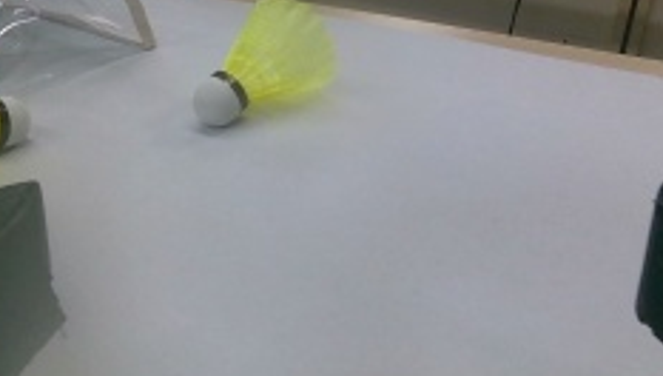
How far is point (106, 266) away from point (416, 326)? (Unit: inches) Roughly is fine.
About 5 in.
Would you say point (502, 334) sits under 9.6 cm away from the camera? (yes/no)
No.
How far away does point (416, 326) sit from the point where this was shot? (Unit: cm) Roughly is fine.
About 21 cm.
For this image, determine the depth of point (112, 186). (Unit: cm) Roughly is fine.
About 28 cm.
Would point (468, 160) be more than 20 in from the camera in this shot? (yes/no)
No.
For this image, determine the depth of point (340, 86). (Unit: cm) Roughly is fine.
About 38 cm.
